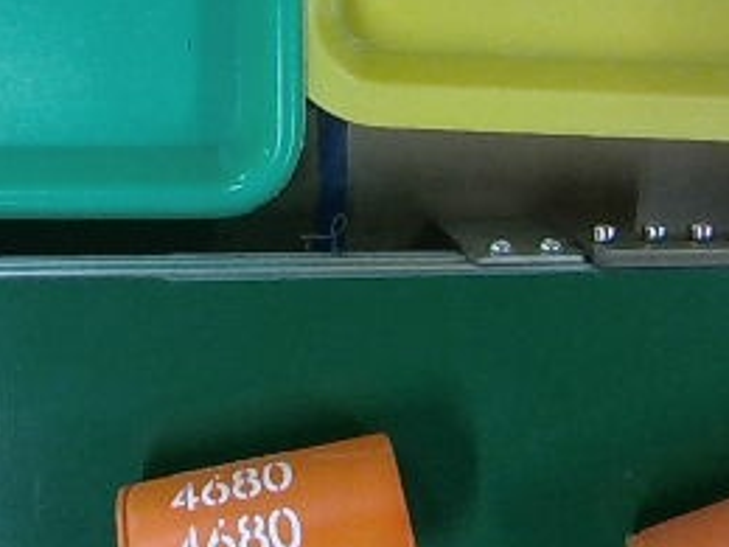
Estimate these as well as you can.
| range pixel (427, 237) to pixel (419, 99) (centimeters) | 5.4 |
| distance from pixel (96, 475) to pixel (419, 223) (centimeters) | 14.2 |
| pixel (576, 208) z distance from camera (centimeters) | 46.4 |
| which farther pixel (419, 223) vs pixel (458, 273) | pixel (419, 223) |
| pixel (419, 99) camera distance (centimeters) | 42.0 |
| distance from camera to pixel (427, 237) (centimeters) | 45.3 |
